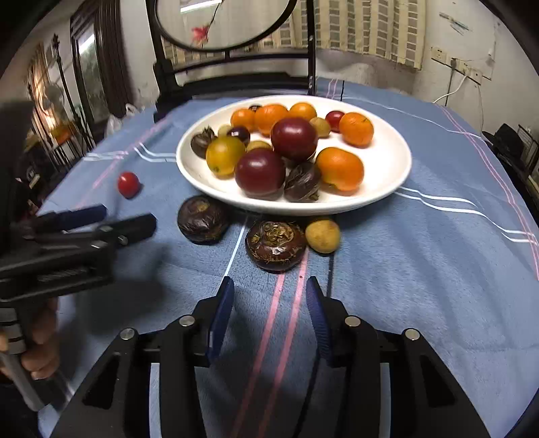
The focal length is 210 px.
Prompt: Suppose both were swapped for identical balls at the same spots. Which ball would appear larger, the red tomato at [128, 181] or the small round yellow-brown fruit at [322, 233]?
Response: the small round yellow-brown fruit

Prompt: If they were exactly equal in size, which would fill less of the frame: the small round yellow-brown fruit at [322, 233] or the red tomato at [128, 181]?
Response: the red tomato

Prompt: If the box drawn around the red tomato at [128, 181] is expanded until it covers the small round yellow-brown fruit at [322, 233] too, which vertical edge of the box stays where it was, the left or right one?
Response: left

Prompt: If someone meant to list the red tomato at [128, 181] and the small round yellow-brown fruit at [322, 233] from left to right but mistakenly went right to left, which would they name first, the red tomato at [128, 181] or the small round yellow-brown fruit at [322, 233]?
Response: the small round yellow-brown fruit

